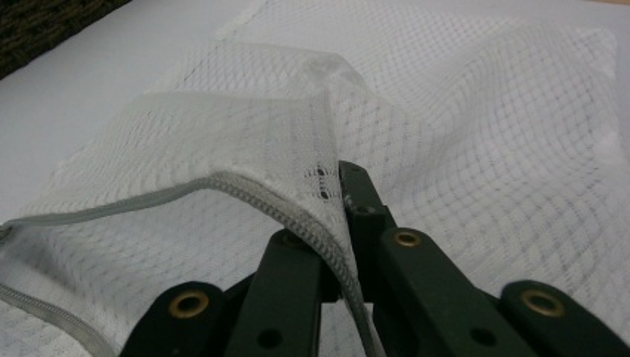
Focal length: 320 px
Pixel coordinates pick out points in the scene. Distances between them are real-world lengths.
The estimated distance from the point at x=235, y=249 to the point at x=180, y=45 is 0.203 metres.
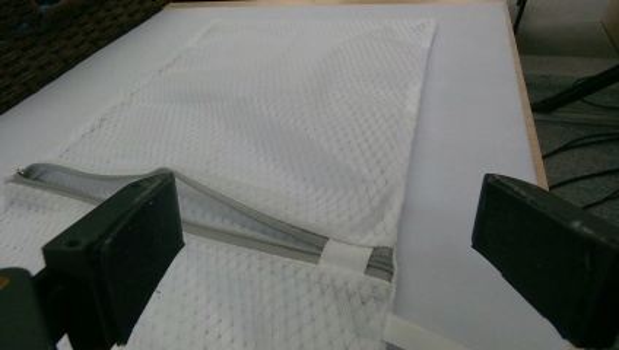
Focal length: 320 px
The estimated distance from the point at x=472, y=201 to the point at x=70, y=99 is 0.388 metres.
